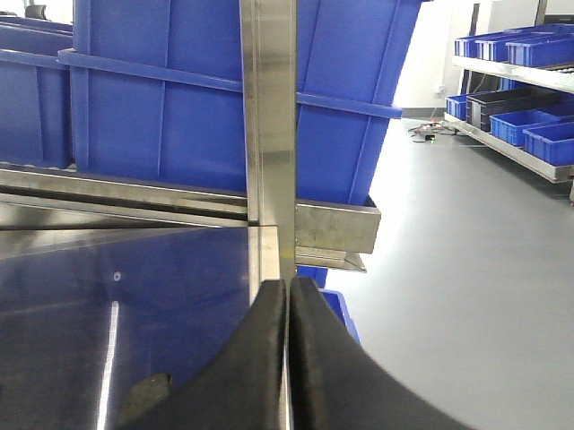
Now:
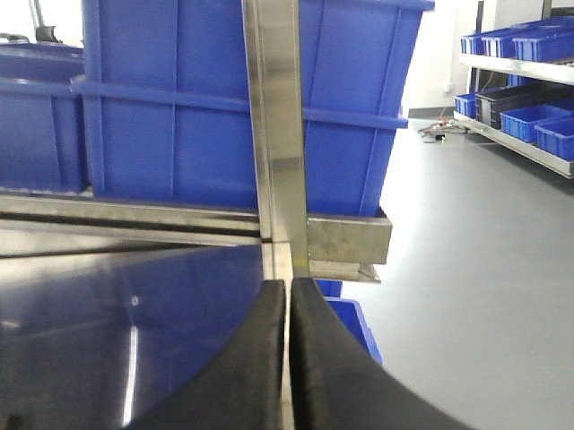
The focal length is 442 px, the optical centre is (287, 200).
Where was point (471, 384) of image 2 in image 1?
[449, 380]
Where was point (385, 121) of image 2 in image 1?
[379, 109]
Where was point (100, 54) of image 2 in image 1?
[89, 25]
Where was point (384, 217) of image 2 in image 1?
[373, 206]
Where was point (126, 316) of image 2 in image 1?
[105, 292]
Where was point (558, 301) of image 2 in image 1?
[538, 302]
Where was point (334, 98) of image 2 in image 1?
[328, 83]
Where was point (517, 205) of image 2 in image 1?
[502, 207]
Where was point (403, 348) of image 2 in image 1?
[384, 342]
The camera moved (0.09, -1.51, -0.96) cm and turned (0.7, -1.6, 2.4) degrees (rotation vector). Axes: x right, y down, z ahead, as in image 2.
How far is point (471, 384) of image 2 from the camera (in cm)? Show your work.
In image 1: (449, 380)
Lens distortion: small
With the camera's turn undone = (449, 380) rotated by (-0.7, 1.6, -2.4) degrees = (472, 381)
Disparity in y = 381 - 384 = -3 px, too small to triangulate
Depth by eye ≈ 152.5 cm
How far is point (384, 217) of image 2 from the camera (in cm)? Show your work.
In image 1: (373, 206)
Lens distortion: small
With the camera's turn undone = (373, 206) rotated by (-0.7, 1.6, -2.4) degrees = (386, 208)
Disparity in y = 208 - 217 = -9 px, too small to triangulate
Depth by eye ≈ 70.2 cm
